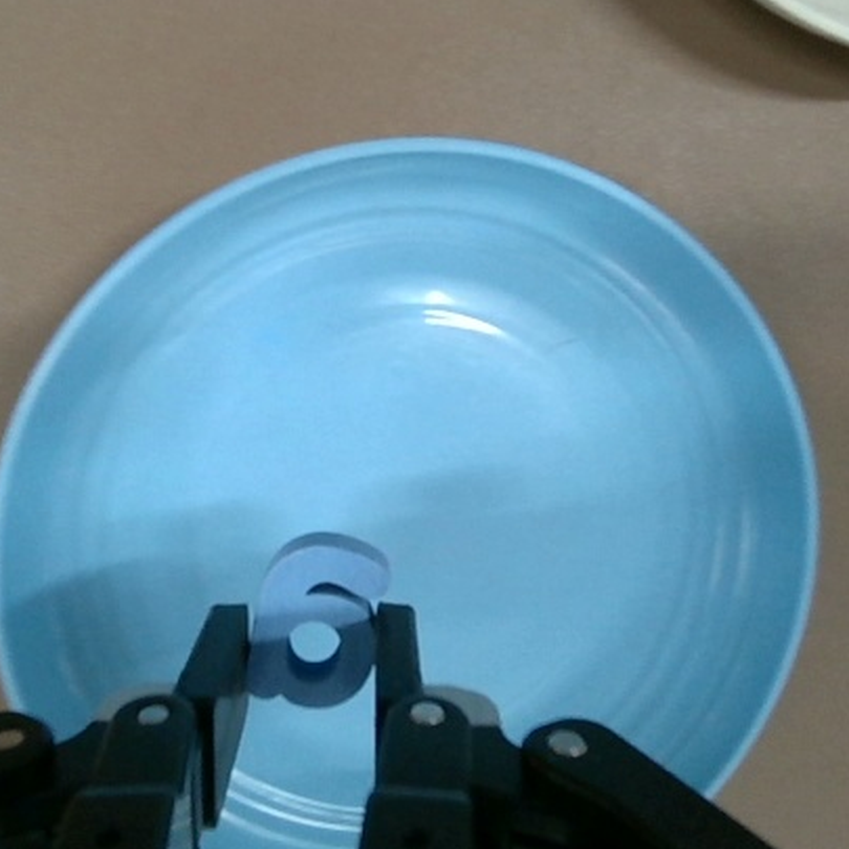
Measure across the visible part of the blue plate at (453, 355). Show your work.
Real span ≈ 18.6 cm
Edges: (16, 416), (813, 486)
Span in pixels = √((813 − 16)² + (486 − 416)²) = 800 px
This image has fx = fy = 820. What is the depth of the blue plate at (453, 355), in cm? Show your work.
Distance = focal length × real span ÷ span in pixels = 820 × 18.6 ÷ 800 = 19.1 cm
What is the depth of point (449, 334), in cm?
20.4
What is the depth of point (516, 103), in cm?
20.4
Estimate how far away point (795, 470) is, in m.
0.196
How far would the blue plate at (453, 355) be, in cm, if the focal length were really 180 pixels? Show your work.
Distance = focal length × real span ÷ span in pixels = 180 × 18.6 ÷ 800 = 4.2 cm
